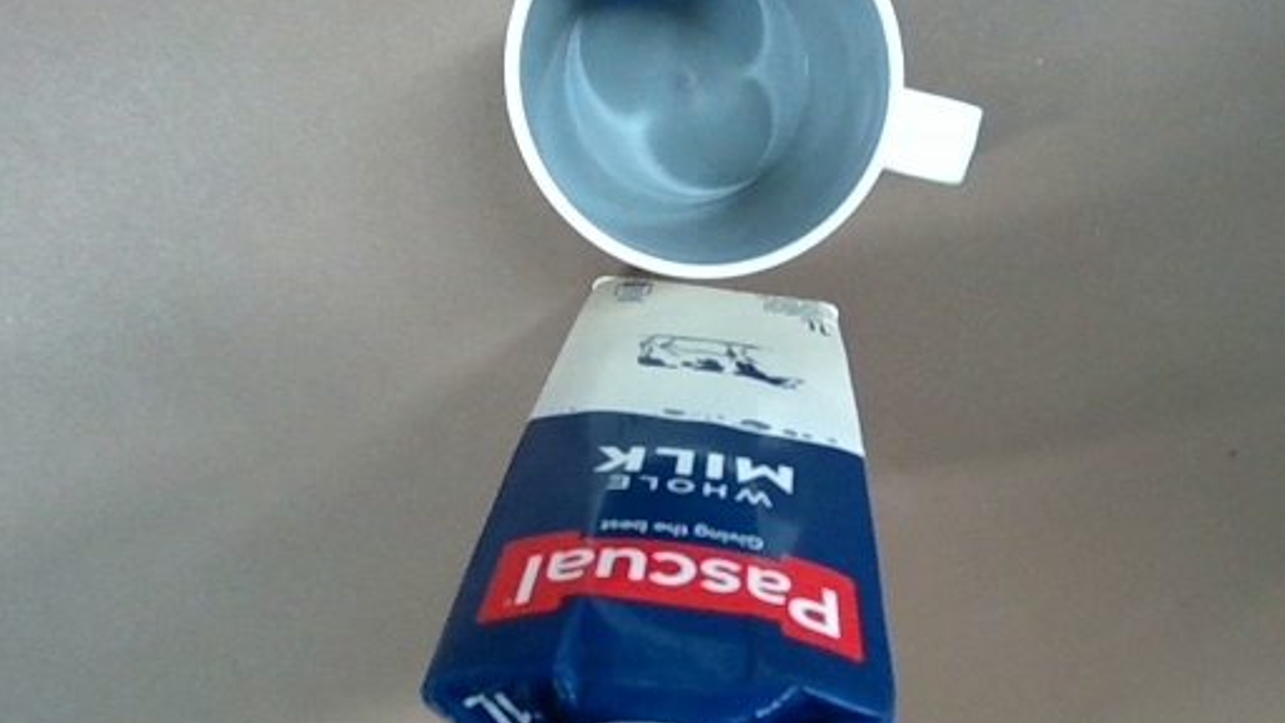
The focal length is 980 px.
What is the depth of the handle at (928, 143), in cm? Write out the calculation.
True size ~ 1.7 cm
Endpoints: (921, 176), (940, 98)
Size in the image = sqrt((940 - 921)**2 + (176 - 98)**2) = 80 px
Distance = focal length * true size / size in the image = 980 * 1.7 / 80 = 20.8 cm
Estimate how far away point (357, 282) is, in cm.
30.4
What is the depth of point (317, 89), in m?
0.283
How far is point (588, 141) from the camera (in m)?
0.283
